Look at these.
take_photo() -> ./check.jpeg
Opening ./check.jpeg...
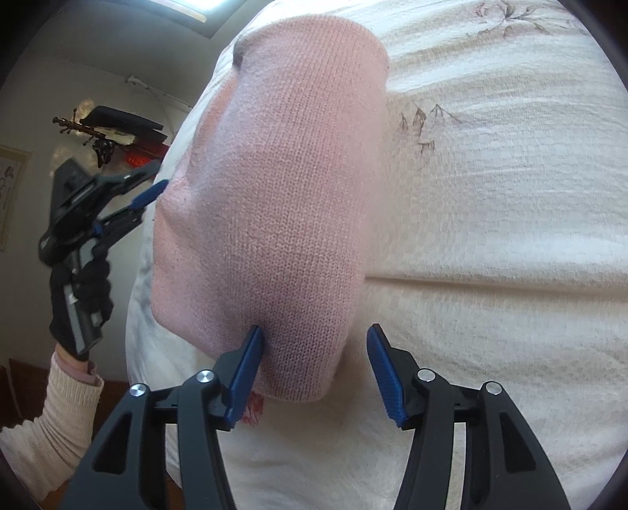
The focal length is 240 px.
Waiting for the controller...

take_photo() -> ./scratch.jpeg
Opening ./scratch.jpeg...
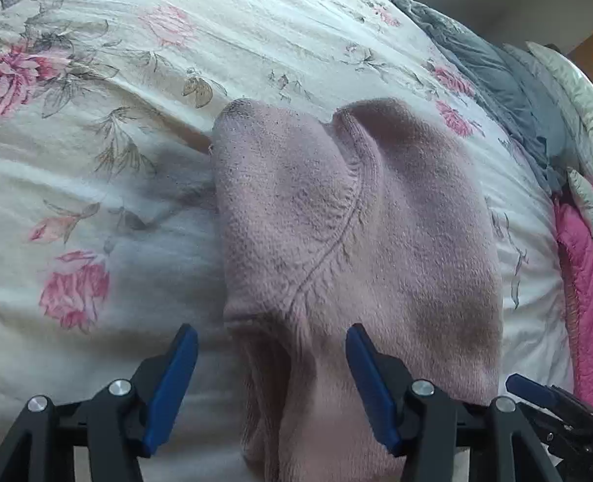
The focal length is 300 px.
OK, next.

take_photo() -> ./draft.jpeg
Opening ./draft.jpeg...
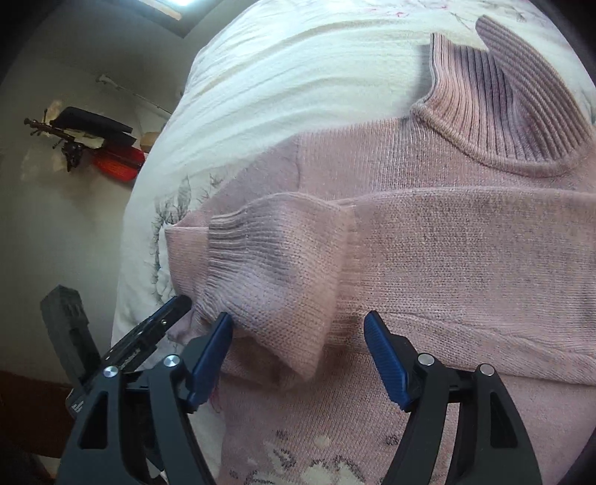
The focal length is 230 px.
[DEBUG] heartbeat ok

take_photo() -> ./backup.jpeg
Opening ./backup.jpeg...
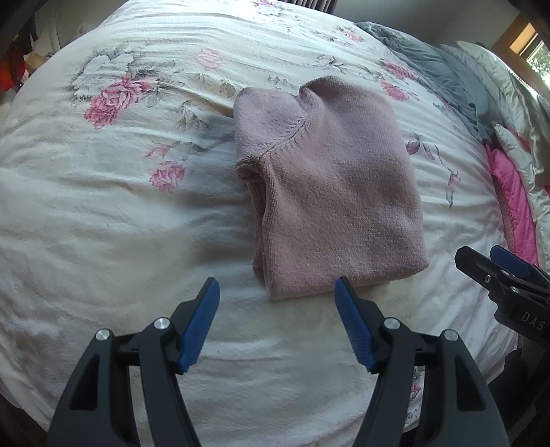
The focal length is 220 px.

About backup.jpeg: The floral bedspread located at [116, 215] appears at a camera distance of 180 mm.
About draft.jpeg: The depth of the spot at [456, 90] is 103 mm.
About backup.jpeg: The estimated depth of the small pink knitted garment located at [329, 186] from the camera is 219 mm.
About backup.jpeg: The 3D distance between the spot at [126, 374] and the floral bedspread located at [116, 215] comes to 173 mm.
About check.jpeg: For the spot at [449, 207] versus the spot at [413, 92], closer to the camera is the spot at [449, 207].
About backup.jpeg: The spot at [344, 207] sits 219 mm from the camera.
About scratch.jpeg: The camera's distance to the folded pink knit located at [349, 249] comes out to 162 mm.
